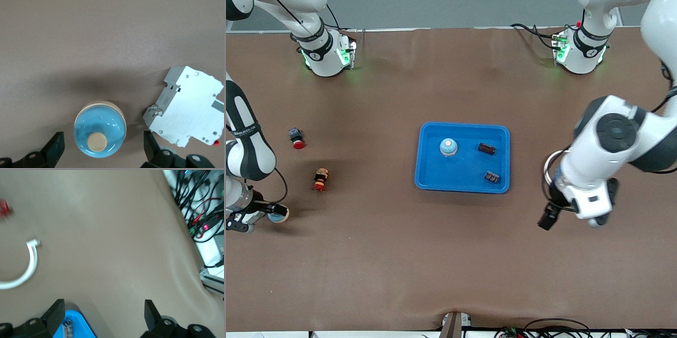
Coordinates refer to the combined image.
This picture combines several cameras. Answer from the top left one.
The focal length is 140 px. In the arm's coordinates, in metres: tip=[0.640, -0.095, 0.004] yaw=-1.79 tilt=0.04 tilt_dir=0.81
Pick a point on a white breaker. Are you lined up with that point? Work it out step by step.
White breaker: at (187, 108)
Going straight down, the gripper lands at: (103, 133)
Gap right in the image ≈ 0.087 m
Gap up in the image ≈ 0.038 m
Image right, in the arm's axes = (cos(yaw), sin(yaw)) = (cos(-1.79), sin(-1.79)) = (-0.217, -0.976)
Image up, in the arm's axes = (-sin(yaw), cos(yaw)) = (0.976, -0.217)
Move = gap right × image right + gap up × image up = 0.087 × (-0.217, -0.976) + 0.038 × (0.976, -0.217) = (0.018, -0.093) m
Goal = tip + move = (0.640, -0.095) + (0.018, -0.093) = (0.658, -0.188) m
Length of the move = √(0.018² + (-0.093)²) = 0.095 m
Lined up (within 0.02 m)? 0.095 ≥ 0.02, so no
